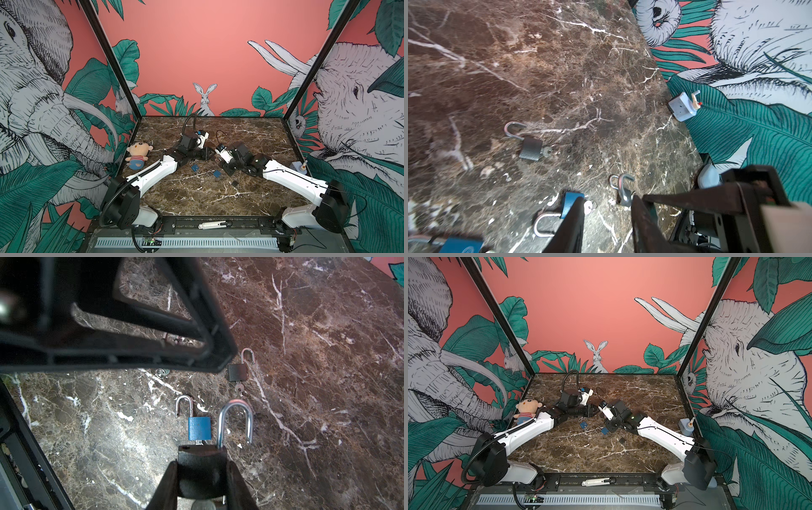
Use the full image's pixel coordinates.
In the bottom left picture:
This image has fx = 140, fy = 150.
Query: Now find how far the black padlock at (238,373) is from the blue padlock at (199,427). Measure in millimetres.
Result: 108 mm
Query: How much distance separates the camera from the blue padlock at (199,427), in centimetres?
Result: 23 cm
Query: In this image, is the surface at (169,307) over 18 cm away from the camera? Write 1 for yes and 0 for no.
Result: 1
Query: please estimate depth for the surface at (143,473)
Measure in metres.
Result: 0.23 m
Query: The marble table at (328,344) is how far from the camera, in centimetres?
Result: 27 cm
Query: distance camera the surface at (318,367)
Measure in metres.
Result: 0.26 m
